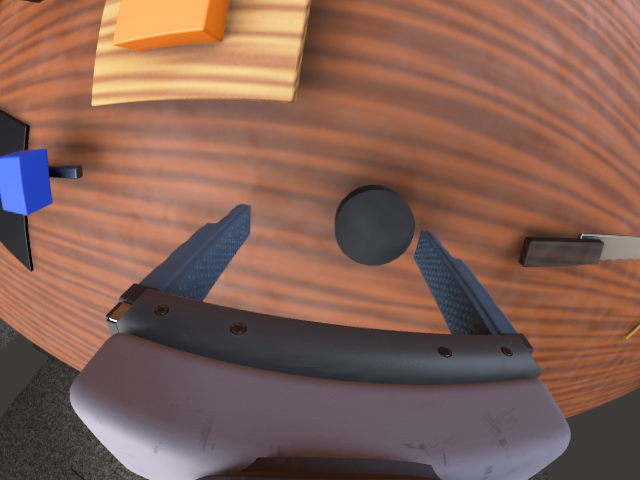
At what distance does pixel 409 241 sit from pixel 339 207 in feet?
0.179

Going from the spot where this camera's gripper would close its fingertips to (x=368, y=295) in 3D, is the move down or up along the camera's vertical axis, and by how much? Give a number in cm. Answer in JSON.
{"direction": "down", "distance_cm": 5.8}

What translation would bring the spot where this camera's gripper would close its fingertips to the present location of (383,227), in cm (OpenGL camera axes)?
(3.1, 0.2, 2.6)

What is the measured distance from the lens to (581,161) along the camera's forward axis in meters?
0.188

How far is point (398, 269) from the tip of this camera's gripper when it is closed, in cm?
7.8

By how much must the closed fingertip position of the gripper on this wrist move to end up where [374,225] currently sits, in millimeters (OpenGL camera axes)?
(24, 4, 26)

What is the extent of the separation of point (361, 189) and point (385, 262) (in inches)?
2.16

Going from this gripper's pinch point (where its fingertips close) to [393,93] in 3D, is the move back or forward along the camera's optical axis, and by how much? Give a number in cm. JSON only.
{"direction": "back", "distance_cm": 2.1}

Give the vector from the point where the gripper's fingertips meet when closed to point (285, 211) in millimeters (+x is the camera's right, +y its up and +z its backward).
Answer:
(-40, 18, -22)

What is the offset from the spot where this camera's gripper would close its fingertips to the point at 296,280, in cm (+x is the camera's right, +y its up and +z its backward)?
(-3.3, -4.3, -4.8)

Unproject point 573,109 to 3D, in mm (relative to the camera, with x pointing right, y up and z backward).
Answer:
(243, 125, -169)

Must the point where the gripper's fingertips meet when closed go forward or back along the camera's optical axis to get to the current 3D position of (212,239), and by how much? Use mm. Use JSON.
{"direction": "back", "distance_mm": 66}

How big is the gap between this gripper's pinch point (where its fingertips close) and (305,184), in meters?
0.046

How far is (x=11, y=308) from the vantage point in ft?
1.149

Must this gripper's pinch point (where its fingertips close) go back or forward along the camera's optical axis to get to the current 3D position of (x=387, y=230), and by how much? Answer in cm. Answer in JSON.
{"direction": "back", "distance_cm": 2.5}

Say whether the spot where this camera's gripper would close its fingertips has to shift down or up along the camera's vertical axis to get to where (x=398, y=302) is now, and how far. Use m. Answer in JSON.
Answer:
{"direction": "down", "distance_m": 0.067}

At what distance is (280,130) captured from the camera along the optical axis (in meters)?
0.203

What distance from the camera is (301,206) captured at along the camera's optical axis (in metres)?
0.227

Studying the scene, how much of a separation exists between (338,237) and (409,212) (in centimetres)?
5.1

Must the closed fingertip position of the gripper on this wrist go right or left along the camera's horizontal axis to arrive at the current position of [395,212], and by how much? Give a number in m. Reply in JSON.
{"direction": "right", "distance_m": 0.038}
